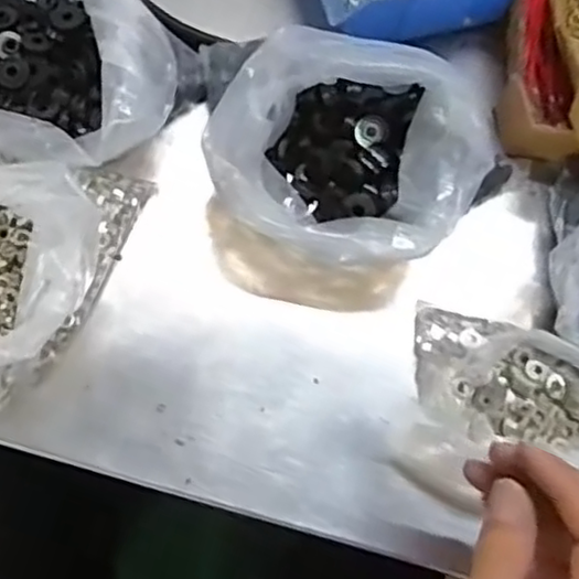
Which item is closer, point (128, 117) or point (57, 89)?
point (128, 117)

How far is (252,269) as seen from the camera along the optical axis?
1.453 feet

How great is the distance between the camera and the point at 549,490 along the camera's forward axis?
30.2cm

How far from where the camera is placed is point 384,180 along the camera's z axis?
1.406ft

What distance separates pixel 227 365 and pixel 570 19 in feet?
1.040

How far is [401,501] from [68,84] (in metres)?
0.305

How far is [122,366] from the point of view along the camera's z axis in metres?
0.406

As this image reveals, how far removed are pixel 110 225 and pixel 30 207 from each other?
0.058 m

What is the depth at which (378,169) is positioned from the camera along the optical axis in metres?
0.431

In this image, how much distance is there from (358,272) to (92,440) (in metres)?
0.191

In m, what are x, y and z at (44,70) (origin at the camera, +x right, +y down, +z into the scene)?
(-0.150, -0.135, 0.428)

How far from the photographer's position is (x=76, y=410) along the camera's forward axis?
1.304 feet

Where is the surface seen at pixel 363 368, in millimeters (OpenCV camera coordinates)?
(40, 45, 425)

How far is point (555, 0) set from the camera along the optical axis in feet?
1.579

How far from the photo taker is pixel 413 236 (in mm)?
399

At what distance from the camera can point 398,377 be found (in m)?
0.427

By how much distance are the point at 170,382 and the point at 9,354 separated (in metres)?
0.091

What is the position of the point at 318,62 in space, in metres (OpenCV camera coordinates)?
(0.014, -0.122, 0.392)

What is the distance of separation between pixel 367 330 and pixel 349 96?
14.0cm
